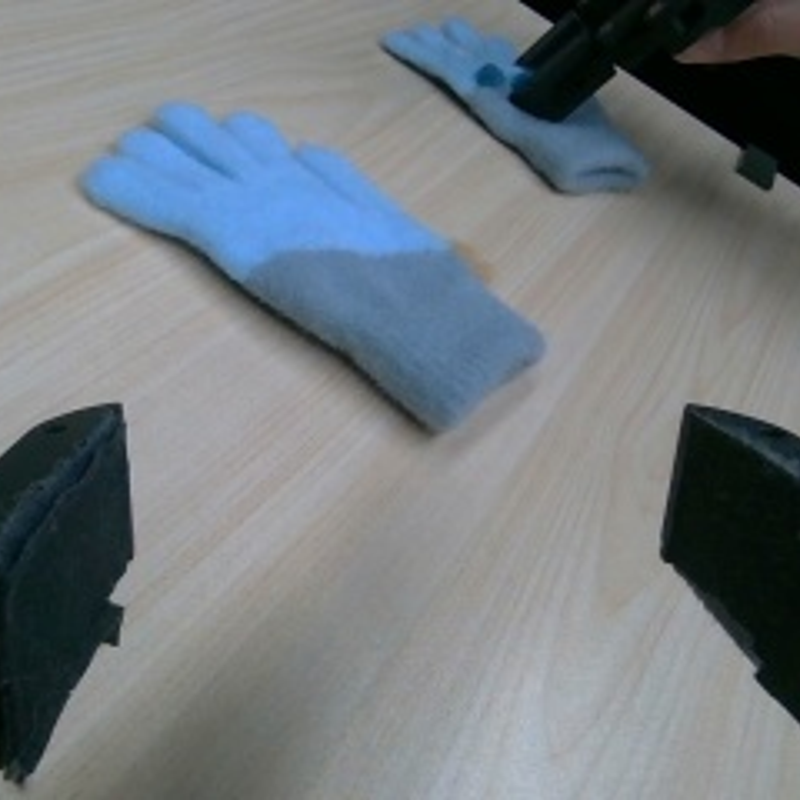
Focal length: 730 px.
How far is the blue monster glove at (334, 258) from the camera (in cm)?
21.5
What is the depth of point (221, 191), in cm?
20.6
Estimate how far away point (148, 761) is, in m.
0.120
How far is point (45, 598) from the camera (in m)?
0.070
